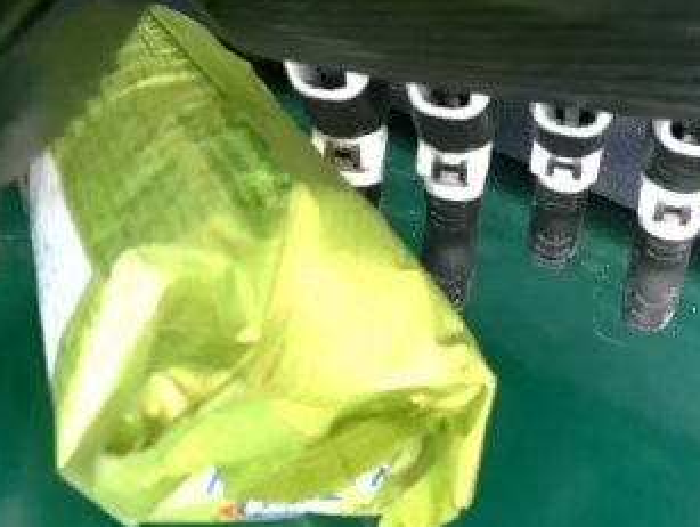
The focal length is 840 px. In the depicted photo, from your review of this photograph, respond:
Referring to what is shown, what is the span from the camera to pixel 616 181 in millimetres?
243

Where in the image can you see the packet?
[263,300]

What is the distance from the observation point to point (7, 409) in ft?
0.40

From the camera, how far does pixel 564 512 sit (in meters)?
0.13

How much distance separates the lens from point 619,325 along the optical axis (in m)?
0.19

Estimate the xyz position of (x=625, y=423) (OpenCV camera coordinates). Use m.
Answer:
(0.053, 0.031, 0.154)

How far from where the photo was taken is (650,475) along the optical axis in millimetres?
140

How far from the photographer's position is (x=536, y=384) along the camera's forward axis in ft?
0.53

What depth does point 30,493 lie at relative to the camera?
0.11 m

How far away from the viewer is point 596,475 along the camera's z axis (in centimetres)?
13.7
